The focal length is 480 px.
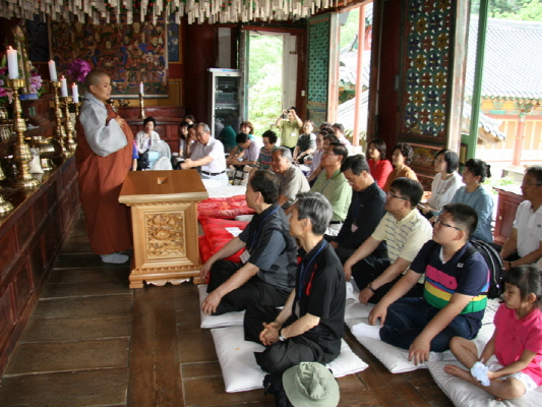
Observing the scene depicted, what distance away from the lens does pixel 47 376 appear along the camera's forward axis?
7.09ft

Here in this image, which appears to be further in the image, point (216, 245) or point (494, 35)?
point (494, 35)

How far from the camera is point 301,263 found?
211 cm

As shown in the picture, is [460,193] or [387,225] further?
[460,193]

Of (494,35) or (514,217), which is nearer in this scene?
(514,217)

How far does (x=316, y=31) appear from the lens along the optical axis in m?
7.86

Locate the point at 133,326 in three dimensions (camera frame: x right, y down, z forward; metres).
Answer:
(-0.76, 0.68, 2.66)

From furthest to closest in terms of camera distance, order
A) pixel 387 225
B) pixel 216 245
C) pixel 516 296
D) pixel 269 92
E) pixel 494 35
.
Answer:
pixel 269 92 → pixel 494 35 → pixel 216 245 → pixel 387 225 → pixel 516 296

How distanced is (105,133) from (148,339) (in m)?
1.49

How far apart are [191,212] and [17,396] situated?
4.80ft

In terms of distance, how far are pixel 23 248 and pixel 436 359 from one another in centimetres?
220

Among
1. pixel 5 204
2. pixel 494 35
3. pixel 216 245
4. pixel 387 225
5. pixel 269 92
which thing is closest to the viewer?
pixel 5 204

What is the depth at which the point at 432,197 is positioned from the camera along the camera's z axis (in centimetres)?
421

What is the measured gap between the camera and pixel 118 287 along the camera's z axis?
317cm

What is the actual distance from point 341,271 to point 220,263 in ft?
3.40

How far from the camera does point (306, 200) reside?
2.05 meters

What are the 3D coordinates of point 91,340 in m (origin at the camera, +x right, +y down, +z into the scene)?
(-0.94, 0.71, 2.49)

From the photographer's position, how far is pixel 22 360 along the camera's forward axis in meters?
2.28

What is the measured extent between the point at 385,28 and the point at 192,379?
16.9 ft

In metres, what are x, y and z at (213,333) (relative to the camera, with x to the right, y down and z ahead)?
(-0.30, 0.68, 2.52)

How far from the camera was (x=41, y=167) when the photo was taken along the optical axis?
3.38 m

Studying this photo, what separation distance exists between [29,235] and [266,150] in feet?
10.9

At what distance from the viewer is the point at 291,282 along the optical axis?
2.75 meters
